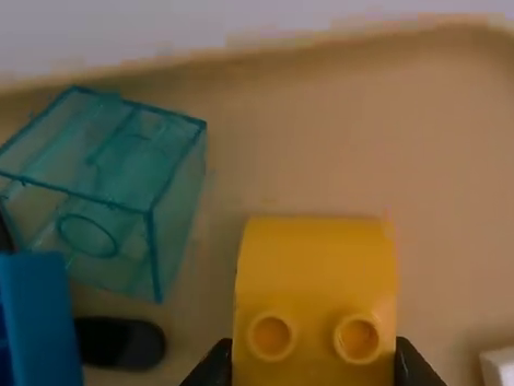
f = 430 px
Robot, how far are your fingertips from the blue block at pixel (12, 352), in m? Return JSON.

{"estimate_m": 0.057}

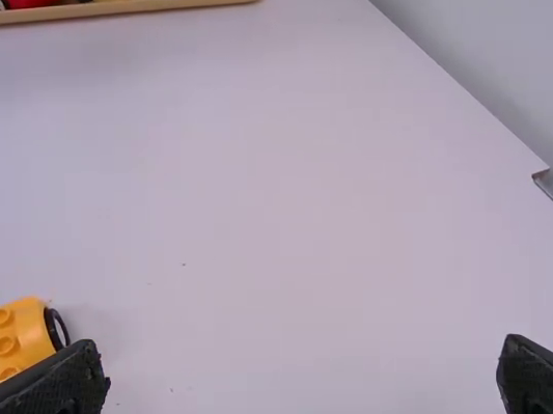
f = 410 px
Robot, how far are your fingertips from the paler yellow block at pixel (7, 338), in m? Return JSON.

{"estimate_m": 0.173}

